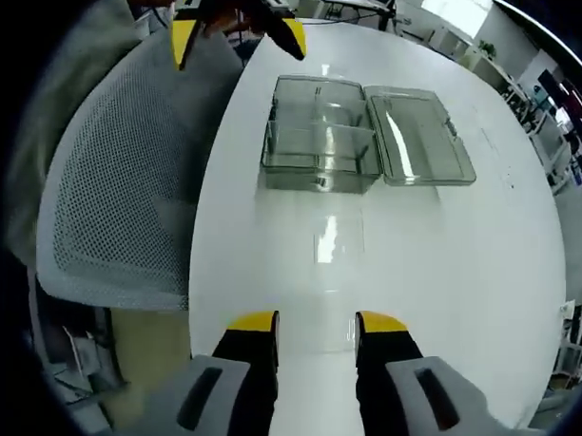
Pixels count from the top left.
[INFO] more remote of the spot at pixel (293, 131) and the spot at pixel (344, 89): The spot at pixel (344, 89)
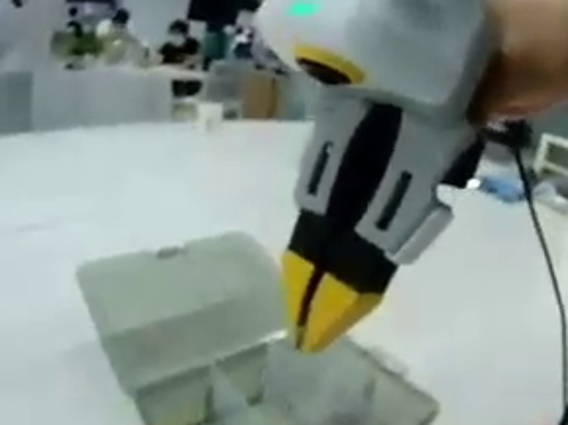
[INFO] more remote of the spot at pixel (364, 20) and the spot at pixel (490, 14): The spot at pixel (490, 14)
